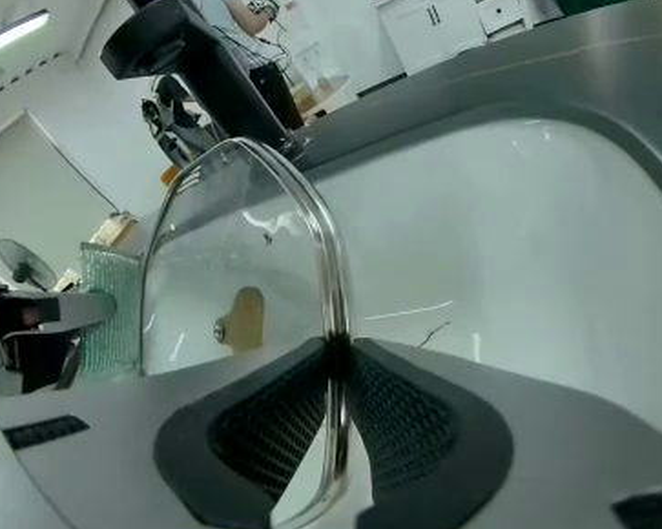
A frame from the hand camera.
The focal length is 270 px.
Checking: how far is point (403,236) from my camera right now, in cm? Roughly is fine. Just the number. Answer: 18
Checking: how far is point (323,236) from my camera right now, in cm? Roughly is fine. Just the number. Answer: 13
Checking: how far is point (515,30) from my camera right now, in cm? Roughly is fine. Just the number. Answer: 116
Checking: how far is point (542,347) from my camera right now, in cm? Roughly is fine. Just the number. Answer: 15
Checking: how far is point (442,396) from my camera right now, in cm? Roughly is fine. Just the number. Answer: 7
Checking: how far is point (383,393) from my camera right now, in cm? Roughly is fine. Just the number. Answer: 9
